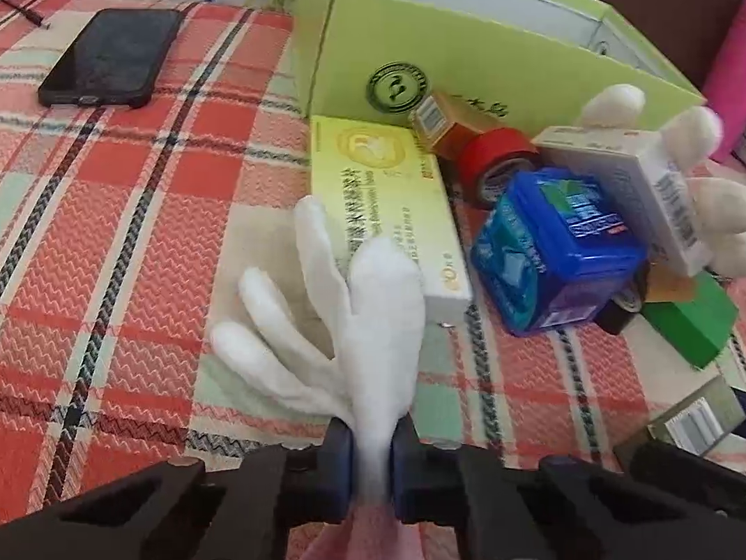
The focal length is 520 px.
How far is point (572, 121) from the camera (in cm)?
30.7
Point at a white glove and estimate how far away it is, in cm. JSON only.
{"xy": [372, 317], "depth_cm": 15.4}
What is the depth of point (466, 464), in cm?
9.4
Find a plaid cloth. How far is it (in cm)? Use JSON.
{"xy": [28, 273], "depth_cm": 18.2}
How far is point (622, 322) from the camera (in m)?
0.242
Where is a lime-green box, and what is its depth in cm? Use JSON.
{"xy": [396, 17], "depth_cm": 23.9}
